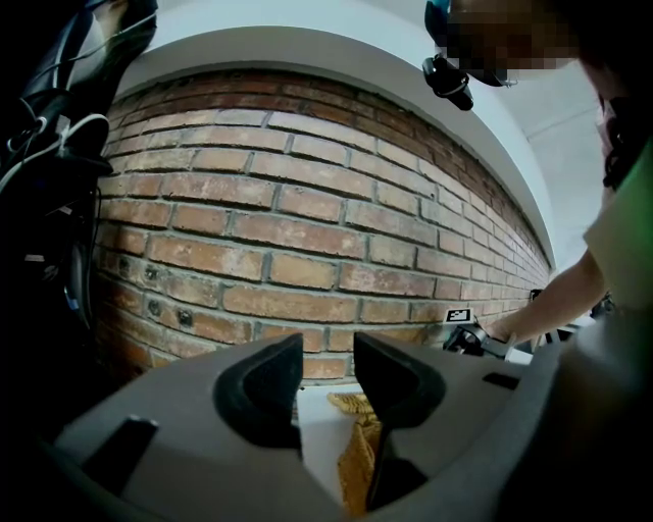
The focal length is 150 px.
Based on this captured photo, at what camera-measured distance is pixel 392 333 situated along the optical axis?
28.4 cm

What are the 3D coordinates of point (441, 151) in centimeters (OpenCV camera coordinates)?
(34.0, -32.5, 33.8)

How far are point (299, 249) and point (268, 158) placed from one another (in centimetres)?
17.7

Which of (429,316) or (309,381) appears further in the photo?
(429,316)

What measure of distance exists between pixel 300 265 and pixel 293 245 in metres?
0.04

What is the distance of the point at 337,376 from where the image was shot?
0.26m

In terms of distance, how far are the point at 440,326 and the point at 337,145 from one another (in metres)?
0.48

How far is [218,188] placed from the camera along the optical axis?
220mm

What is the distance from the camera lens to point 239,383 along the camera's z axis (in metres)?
0.04

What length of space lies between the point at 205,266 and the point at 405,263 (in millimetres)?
367

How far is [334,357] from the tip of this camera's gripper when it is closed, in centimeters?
19.5

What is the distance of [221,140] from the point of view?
21.8 cm

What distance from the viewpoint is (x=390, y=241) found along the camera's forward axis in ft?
0.94

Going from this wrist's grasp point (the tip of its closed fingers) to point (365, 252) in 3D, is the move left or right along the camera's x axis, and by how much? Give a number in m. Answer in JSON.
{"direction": "right", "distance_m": 0.063}

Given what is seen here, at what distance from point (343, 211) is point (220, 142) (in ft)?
0.91

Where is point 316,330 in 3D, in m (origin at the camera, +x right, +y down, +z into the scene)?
(-0.017, 0.123, 0.252)

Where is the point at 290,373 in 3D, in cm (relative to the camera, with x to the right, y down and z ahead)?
(-2.1, 6.6, 7.7)

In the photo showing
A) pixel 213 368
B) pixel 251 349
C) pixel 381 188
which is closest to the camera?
pixel 213 368

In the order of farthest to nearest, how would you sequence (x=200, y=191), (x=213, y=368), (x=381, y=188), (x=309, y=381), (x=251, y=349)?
(x=381, y=188) → (x=309, y=381) → (x=200, y=191) → (x=251, y=349) → (x=213, y=368)

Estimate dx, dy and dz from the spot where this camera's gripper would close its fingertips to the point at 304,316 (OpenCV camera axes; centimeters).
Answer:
(-4.5, 4.2, 13.8)

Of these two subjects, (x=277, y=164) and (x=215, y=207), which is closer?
(x=215, y=207)

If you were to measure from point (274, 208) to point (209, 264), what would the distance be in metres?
0.14

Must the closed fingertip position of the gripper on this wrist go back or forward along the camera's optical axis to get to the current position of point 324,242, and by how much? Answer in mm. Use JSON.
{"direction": "forward", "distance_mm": 148}

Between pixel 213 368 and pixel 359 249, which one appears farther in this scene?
pixel 359 249

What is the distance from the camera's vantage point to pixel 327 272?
258 mm

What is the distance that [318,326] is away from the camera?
0.830 feet

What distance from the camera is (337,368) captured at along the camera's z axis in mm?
259
